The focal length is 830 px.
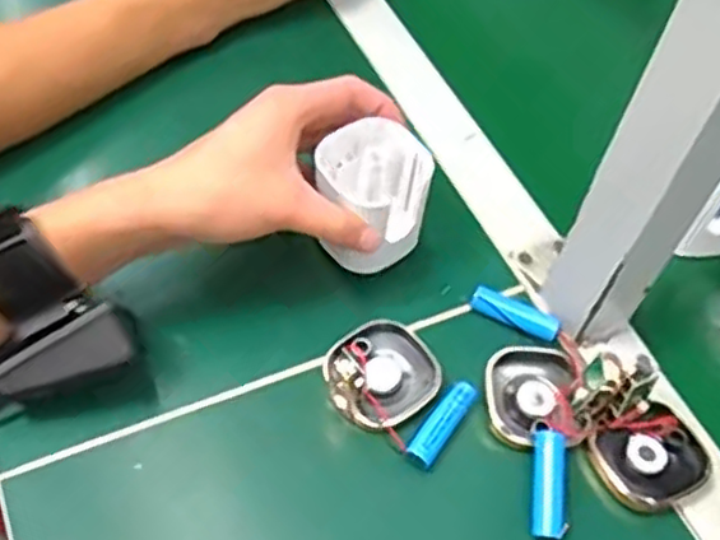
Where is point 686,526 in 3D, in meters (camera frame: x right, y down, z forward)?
(0.157, 0.124, 0.401)

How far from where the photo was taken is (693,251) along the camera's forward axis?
20.32 inches

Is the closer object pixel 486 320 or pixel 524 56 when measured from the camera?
pixel 486 320

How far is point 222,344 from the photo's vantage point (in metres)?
0.441

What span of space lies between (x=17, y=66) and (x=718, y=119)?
375mm

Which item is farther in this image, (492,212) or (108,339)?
(492,212)

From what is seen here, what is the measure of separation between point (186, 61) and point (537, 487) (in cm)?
36.5

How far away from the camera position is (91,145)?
1.795 feet

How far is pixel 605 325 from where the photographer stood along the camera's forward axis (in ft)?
1.511

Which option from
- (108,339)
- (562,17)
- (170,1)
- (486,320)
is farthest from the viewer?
(562,17)

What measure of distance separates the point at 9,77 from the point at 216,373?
0.215 meters

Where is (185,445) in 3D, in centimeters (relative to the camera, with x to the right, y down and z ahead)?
(-8.6, 8.7, 41.0)

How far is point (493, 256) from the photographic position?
492 millimetres

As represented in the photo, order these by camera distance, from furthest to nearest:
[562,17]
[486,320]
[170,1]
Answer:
[562,17] → [170,1] → [486,320]

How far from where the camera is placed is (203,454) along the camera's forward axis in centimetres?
40.9

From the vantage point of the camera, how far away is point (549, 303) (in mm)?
468

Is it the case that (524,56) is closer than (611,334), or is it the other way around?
(611,334)

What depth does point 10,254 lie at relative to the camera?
1.217ft

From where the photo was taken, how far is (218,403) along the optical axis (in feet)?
1.389

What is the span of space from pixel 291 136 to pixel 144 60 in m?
0.193

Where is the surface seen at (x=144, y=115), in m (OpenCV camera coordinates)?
(-0.147, -0.106, 0.566)

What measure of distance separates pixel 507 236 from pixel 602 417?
0.424 ft

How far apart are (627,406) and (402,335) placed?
4.74 inches
